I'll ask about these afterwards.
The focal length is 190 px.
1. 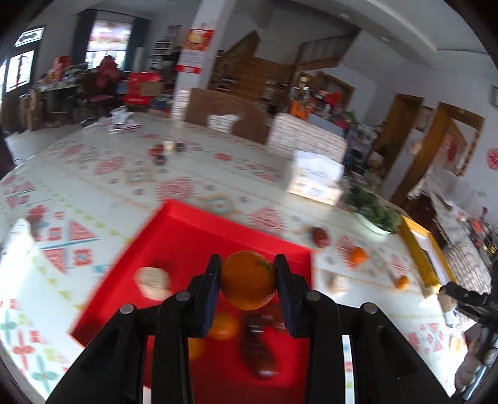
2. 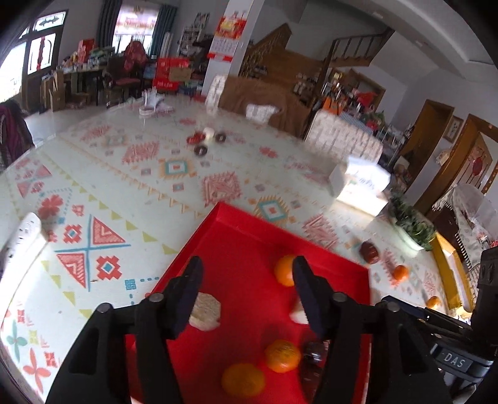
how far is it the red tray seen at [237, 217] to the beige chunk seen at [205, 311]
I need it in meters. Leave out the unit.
0.13
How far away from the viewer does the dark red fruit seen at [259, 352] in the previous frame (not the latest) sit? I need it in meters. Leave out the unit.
0.15
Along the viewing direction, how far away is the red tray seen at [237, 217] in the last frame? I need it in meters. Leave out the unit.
0.25
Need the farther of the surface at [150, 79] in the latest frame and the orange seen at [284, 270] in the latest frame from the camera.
surface at [150, 79] in the latest frame
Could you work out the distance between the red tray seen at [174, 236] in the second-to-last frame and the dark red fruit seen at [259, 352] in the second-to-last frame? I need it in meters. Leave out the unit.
0.19
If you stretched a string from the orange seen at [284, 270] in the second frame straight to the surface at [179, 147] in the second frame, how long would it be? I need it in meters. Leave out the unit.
0.32
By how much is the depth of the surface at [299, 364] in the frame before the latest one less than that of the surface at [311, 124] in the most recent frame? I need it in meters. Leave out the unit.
0.64
